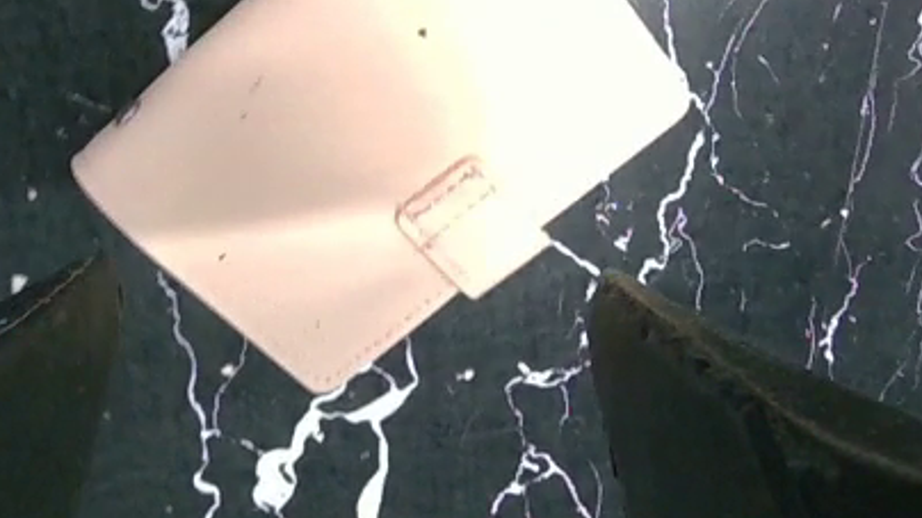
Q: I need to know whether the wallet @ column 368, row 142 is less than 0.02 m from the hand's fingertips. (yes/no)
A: no
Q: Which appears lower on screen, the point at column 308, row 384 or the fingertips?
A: the point at column 308, row 384
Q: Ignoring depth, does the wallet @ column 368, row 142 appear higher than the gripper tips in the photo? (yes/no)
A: yes
